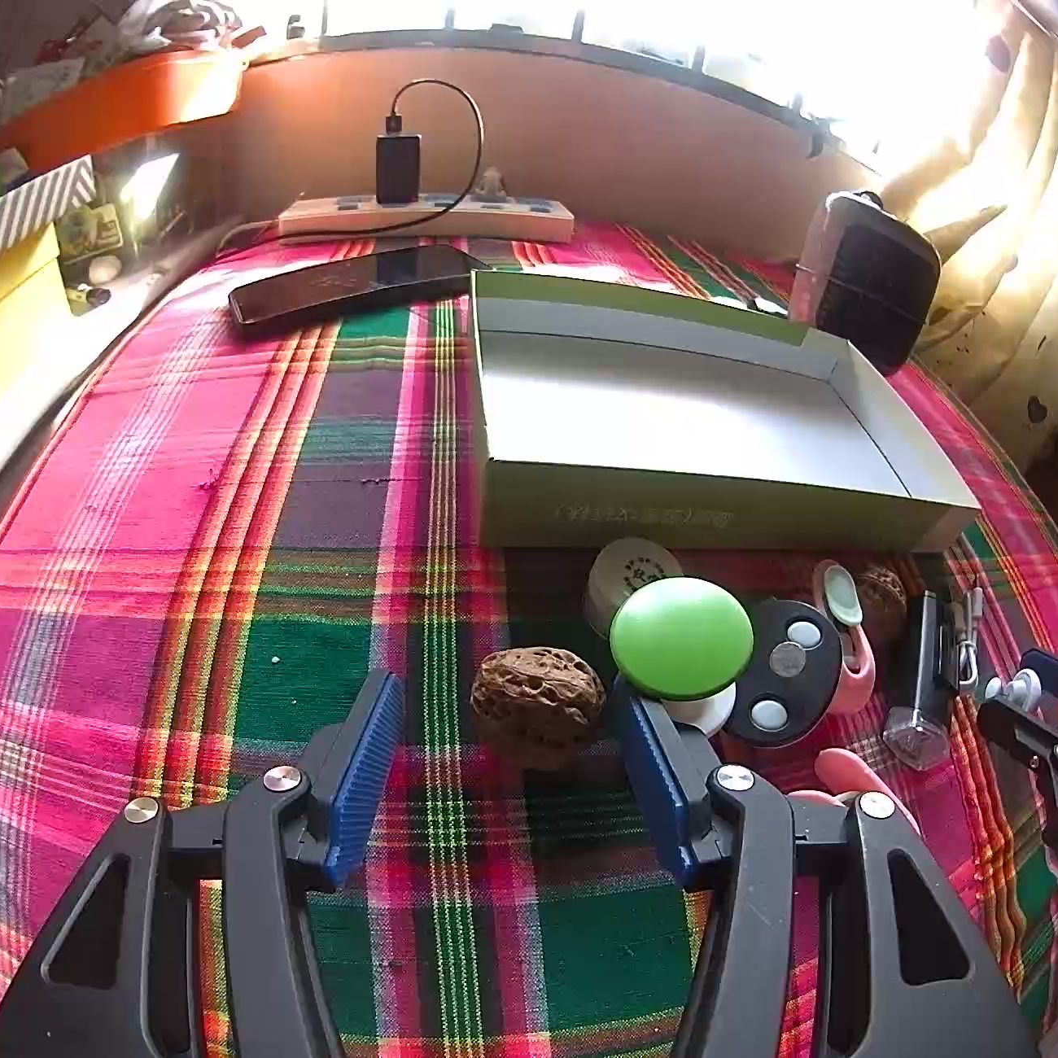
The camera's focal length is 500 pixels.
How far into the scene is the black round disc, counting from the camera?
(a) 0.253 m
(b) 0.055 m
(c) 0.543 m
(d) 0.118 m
d
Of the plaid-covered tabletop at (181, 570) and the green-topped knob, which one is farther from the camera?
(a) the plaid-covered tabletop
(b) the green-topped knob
a
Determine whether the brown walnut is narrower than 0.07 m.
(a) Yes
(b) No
a
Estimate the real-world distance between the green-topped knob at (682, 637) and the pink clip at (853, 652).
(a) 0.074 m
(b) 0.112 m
a
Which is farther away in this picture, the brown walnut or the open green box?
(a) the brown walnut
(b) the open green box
b
